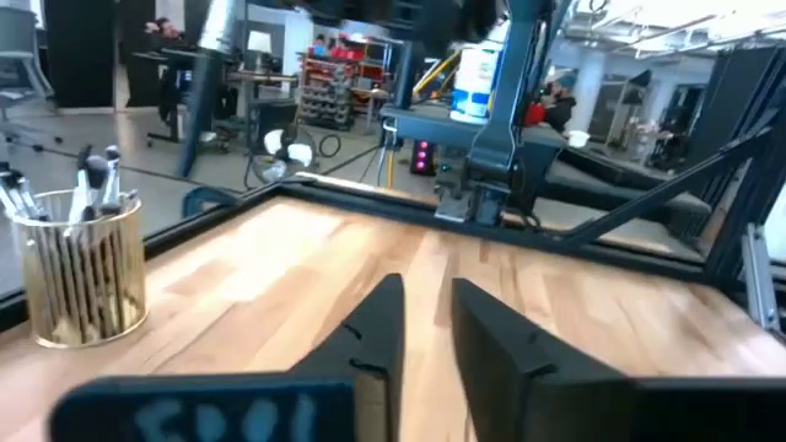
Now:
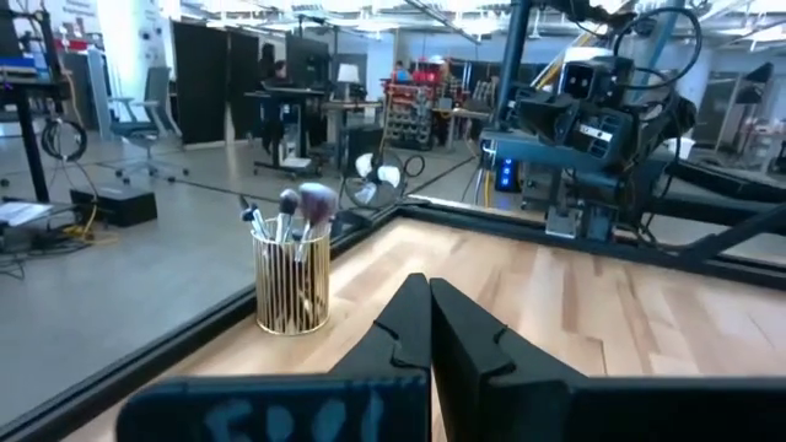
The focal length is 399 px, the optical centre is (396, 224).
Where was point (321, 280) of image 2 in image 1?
[131, 272]
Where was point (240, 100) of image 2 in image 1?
[133, 61]
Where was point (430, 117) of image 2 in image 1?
[348, 96]
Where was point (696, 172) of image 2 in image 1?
[582, 159]
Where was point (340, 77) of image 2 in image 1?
[251, 46]
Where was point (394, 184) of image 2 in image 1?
[306, 164]
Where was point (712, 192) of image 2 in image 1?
[597, 179]
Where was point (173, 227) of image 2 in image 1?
hidden
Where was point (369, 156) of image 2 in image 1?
[278, 133]
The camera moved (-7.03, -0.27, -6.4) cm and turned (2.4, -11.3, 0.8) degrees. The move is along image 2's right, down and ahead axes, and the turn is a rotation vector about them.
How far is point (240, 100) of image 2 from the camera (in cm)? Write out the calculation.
Match in image 1: (133, 61)
Lens distortion: small
Without the rotation = (133, 61) rotated by (-2.4, 11.3, -0.8) degrees = (235, 98)
Shift in x = 235 - 240 = -5 px, too small to triangulate
Depth ~ 449.5 cm
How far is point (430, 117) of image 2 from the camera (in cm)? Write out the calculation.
Match in image 1: (348, 96)
Lens distortion: small
Without the rotation = (348, 96) rotated by (-2.4, 11.3, -0.8) degrees = (425, 115)
Shift in x = 425 - 430 = -5 px, too small to triangulate
Depth ~ 469.4 cm
